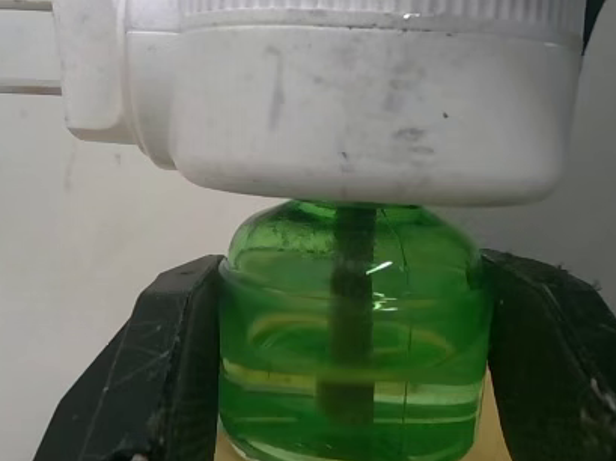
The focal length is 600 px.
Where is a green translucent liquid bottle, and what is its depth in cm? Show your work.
Location: (356, 308)
Edges: (221, 337), (486, 349)
Size in pixels = √((486 − 221)² + (349 − 337)²) = 265 px
Actual size ≈ 3.8 cm
Depth = focal length × actual size ÷ size in pixels = 600 × 3.8 ÷ 265 = 8.6 cm
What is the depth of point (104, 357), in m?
0.068
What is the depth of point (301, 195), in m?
0.067
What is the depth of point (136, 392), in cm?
6.2
